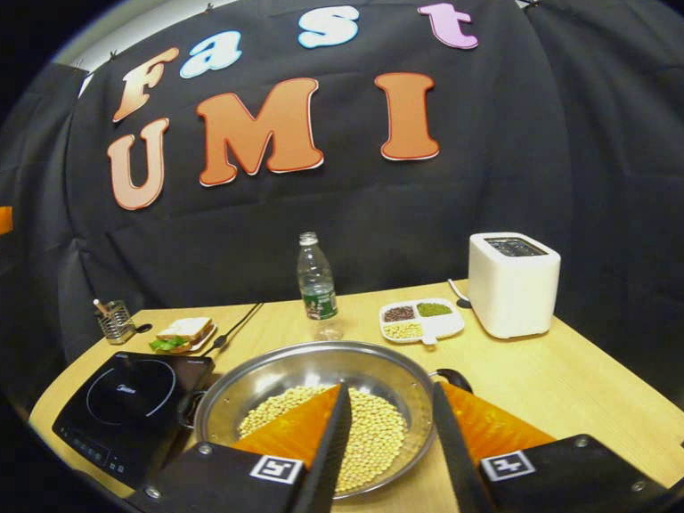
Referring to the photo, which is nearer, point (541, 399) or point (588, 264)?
point (541, 399)

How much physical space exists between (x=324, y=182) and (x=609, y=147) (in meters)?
0.865

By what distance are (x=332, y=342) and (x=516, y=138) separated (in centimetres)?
81.7

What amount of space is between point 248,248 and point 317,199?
0.831ft

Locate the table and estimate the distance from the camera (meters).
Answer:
[582, 398], 0.225 meters

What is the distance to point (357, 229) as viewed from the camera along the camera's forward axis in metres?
0.776

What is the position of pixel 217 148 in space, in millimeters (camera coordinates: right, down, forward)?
(-370, -348, 710)

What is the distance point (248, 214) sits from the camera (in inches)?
30.20

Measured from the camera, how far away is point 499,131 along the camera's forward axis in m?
0.674

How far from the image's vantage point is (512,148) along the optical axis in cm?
68.5

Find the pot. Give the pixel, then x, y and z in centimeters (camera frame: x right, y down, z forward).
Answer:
(375, 434), at (2.9, 23.3, 26.9)

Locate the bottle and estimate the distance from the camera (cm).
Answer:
[316, 282], 50.2 cm

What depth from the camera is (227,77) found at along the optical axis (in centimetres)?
64.9

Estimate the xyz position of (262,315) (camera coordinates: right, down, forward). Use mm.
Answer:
(-208, 169, 698)

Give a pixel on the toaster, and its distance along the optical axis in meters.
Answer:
(513, 296), 0.388 meters

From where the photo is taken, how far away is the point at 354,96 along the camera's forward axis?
66.8 centimetres

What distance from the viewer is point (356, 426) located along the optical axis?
0.285 m

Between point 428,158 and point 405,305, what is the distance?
450 millimetres

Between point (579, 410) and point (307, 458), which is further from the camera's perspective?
point (579, 410)

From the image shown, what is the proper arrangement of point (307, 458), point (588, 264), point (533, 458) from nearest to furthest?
point (533, 458), point (307, 458), point (588, 264)

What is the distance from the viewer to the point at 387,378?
0.332 meters
